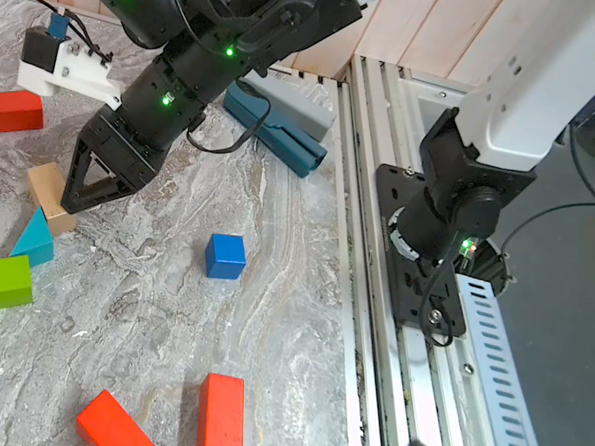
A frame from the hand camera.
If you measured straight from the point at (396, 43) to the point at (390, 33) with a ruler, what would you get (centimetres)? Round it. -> Approximately 2 cm.
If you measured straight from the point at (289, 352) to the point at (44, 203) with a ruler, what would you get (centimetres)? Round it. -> Approximately 26 cm.
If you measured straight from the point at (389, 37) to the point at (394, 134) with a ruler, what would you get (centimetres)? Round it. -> Approximately 16 cm.
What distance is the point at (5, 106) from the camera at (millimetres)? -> Approximately 422 mm.
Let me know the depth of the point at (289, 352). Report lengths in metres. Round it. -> Approximately 0.44 m.
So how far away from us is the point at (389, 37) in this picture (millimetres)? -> Approximately 742 mm.
